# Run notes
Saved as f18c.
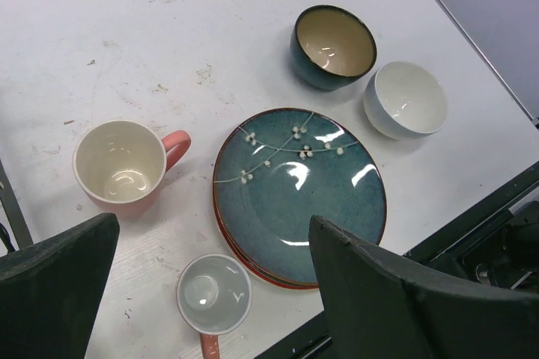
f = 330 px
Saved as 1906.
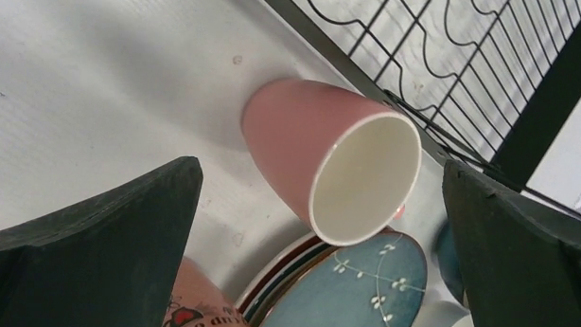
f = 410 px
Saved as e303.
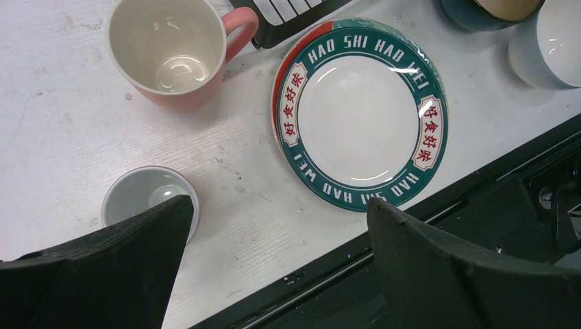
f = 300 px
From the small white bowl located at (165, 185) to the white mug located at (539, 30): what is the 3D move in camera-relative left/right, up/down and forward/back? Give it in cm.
right 41.1, then up 17.4, then forward 4.1
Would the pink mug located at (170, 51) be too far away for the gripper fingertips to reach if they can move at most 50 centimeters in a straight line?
no
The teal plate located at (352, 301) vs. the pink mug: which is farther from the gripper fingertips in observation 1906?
teal plate
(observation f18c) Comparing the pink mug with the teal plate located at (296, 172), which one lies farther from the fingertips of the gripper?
teal plate
